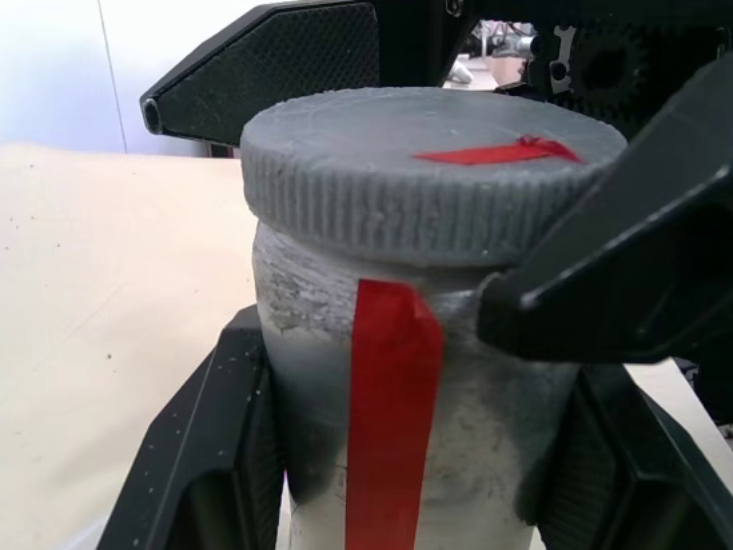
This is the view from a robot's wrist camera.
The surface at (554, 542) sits 0.073 m from the camera.
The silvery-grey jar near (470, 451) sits 0.063 m from the camera.
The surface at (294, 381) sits 0.066 m from the camera.
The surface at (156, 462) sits 0.059 m from the camera.
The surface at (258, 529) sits 0.065 m from the camera.
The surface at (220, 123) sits 0.097 m from the camera.
